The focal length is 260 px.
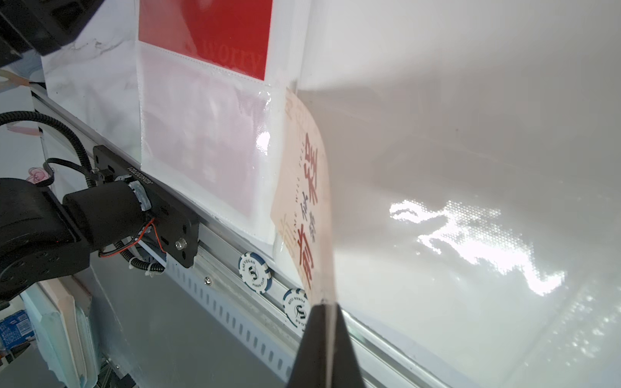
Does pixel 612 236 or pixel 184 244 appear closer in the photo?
pixel 612 236

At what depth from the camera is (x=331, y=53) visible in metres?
0.140

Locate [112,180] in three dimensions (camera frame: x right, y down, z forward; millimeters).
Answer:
(-243, -17, 330)

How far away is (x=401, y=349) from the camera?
0.614 feet

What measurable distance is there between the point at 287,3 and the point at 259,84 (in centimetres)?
4.8

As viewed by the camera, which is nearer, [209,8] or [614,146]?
[614,146]

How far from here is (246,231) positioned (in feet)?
0.729

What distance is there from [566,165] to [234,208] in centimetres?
21.2

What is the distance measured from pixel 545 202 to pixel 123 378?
0.747 metres

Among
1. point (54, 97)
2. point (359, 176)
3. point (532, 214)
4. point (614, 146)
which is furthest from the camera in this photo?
point (54, 97)

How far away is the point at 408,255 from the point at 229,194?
0.484 feet

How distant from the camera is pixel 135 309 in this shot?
1.473 ft

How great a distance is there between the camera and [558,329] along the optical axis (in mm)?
129

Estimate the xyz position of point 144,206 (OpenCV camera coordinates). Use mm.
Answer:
(-185, 11, 300)

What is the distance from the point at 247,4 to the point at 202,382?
0.439 metres

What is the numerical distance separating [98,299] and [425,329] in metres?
0.610

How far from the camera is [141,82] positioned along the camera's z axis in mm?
242

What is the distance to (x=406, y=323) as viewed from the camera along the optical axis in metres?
0.177

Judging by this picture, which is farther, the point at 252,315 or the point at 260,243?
the point at 252,315

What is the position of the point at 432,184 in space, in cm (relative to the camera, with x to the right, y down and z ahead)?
(6.8, -0.5, 13.8)

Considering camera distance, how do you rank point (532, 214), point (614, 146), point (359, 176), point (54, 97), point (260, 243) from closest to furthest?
point (614, 146) → point (532, 214) → point (359, 176) → point (260, 243) → point (54, 97)

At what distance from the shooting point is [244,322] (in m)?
0.287

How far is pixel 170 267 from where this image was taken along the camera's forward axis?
1.115 feet
